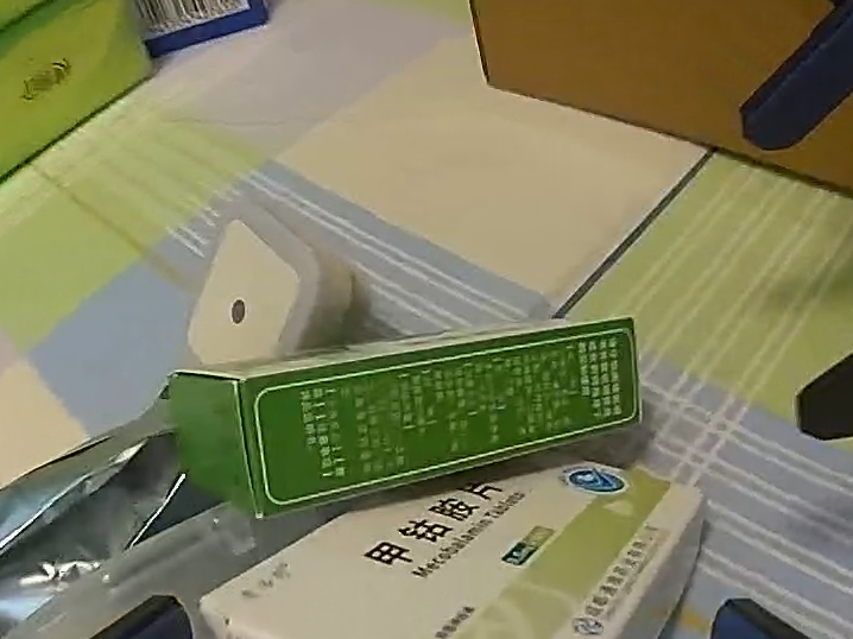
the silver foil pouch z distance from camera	9 inches
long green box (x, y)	(424, 411)
